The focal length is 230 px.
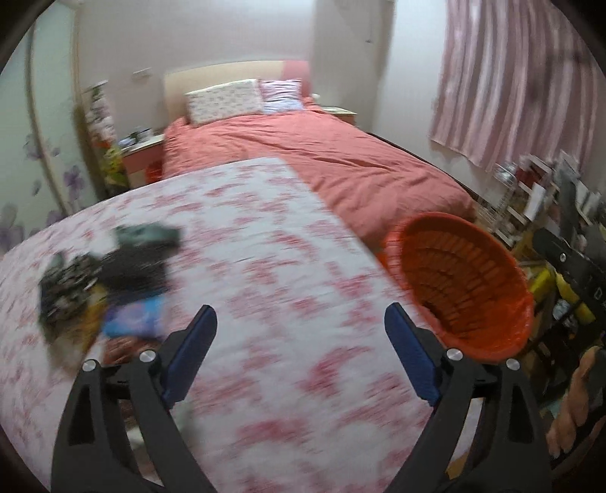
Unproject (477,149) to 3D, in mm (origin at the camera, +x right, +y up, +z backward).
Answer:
(1680, 942, -1619)

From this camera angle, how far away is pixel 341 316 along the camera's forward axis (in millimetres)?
211

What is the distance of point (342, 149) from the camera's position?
123.3 cm

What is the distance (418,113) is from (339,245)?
2736 millimetres

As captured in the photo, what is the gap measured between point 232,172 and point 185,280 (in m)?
0.262

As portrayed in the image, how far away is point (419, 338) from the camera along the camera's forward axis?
3.12 inches

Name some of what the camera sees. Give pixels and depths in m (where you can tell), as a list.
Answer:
- orange basket (523, 300)
- floral tablecloth (265, 235): 0.290 m

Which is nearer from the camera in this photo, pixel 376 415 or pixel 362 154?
pixel 376 415

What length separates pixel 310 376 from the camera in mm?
169

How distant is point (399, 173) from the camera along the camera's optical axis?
102.6 centimetres

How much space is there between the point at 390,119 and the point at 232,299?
3.088 m

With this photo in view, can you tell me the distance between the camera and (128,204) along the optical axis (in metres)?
0.340

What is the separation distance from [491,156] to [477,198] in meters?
0.508

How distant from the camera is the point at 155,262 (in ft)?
0.727

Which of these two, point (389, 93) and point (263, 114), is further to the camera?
point (389, 93)

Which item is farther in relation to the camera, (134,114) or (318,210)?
(134,114)

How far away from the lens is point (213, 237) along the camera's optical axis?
285 millimetres

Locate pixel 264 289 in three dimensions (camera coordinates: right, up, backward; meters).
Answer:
(-0.037, -0.042, -0.231)
